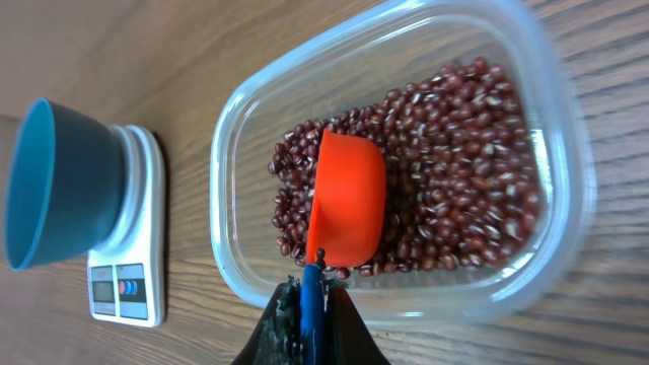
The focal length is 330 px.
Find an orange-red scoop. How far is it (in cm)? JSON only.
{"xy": [346, 224], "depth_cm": 13.8}
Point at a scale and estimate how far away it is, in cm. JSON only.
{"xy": [125, 259], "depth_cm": 34.9}
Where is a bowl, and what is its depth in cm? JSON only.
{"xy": [383, 51], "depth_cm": 20.9}
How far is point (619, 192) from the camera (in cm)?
13.4
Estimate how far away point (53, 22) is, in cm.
56.8
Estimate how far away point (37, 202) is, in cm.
37.8
